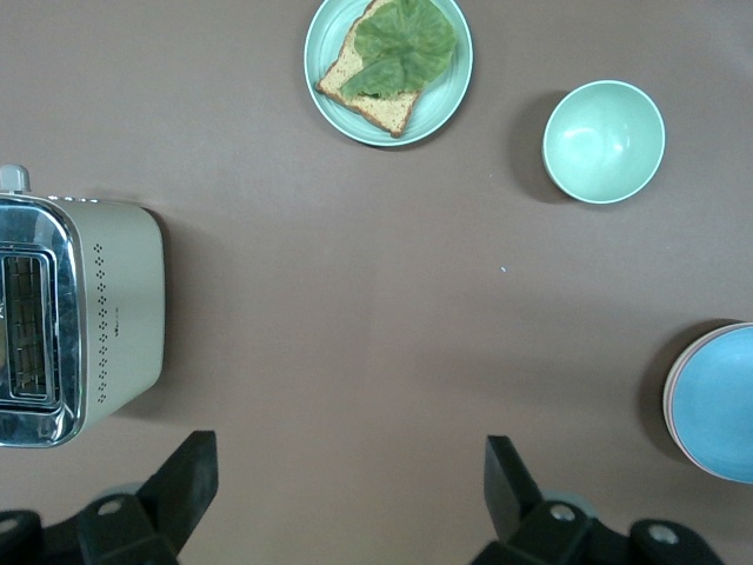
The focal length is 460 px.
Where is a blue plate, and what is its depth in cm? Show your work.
Position in the image: (710, 383)
Opposite edges: (708, 334), (708, 471)
Size in pixels = 471 − 334 = 137 px
Physical size ≈ 17.4 cm
Distance from the camera = focal length × physical size / size in pixels = 460 × 17.4 / 137 = 58.4 cm
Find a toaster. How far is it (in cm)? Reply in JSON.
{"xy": [82, 261], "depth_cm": 43.6}
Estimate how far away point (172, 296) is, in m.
0.60
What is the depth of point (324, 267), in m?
0.59
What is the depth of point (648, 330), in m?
0.58
